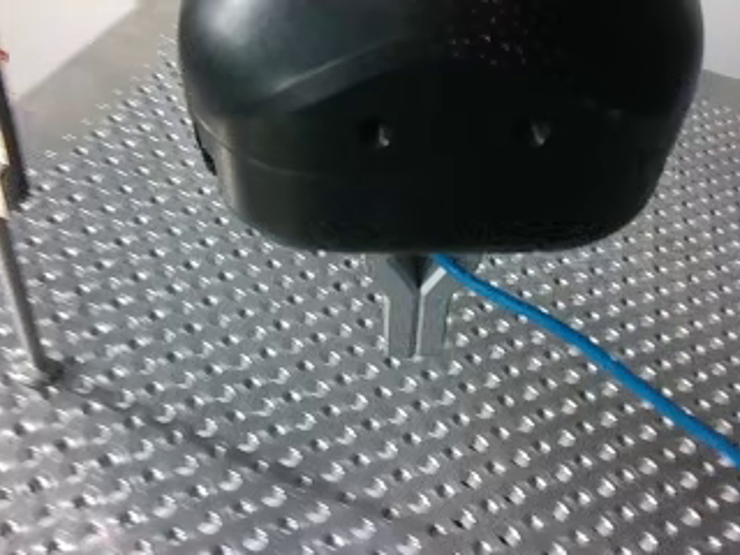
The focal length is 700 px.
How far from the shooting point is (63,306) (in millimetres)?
349

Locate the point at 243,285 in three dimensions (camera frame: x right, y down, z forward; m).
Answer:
(-0.068, 0.004, 0.379)

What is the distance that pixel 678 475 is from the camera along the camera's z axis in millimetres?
341

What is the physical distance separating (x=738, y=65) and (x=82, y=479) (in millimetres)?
681

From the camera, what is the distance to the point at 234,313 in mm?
365

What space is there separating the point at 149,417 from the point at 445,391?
0.143 metres

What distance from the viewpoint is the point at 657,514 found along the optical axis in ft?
1.059

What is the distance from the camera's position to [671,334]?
40.7 cm

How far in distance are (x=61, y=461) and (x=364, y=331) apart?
156mm

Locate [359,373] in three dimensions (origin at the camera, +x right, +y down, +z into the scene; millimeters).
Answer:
(-5, 49, 354)

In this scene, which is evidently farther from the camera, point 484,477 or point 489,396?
point 489,396

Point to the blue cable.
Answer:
(627, 378)

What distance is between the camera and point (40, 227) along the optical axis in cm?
38.4

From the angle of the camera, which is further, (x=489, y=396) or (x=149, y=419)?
(x=489, y=396)

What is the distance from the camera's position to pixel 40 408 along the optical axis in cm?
30.8

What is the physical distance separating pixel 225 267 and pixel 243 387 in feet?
0.267

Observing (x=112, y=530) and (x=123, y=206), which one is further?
(x=123, y=206)

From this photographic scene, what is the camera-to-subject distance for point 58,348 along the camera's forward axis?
332mm
